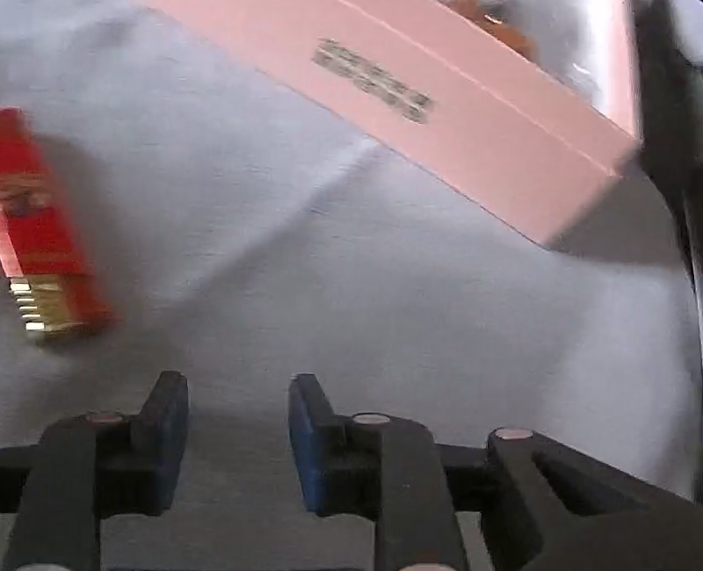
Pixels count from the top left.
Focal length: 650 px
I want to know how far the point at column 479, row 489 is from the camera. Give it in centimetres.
9.1

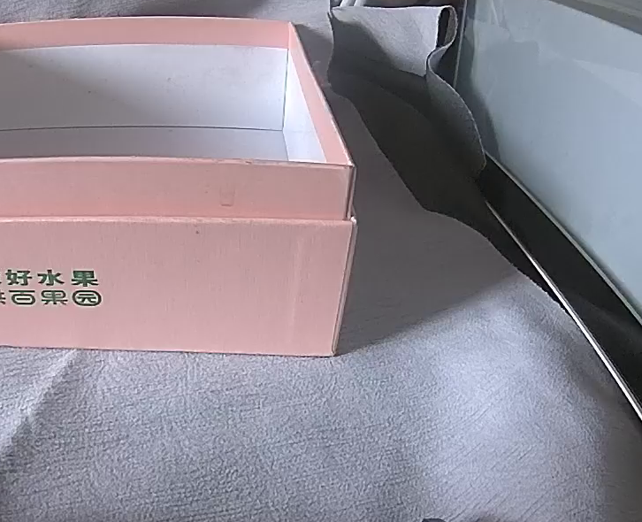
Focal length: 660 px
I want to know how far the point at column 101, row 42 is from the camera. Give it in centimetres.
33.3

